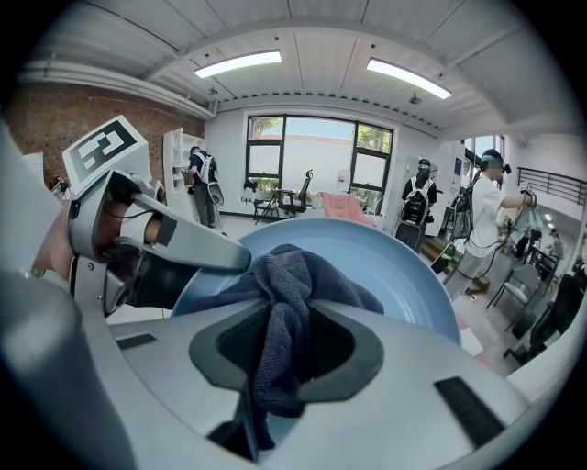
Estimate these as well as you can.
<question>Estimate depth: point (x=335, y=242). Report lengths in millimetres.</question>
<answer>143 mm</answer>
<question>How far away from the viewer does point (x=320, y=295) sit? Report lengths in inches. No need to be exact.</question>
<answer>4 in</answer>
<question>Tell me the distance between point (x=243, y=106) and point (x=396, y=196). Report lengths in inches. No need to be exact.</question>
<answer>156 in</answer>
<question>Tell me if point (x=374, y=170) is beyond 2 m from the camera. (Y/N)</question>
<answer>Y</answer>
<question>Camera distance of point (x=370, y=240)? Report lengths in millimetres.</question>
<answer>139 mm</answer>
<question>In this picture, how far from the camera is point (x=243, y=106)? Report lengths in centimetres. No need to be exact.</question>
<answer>245 cm</answer>
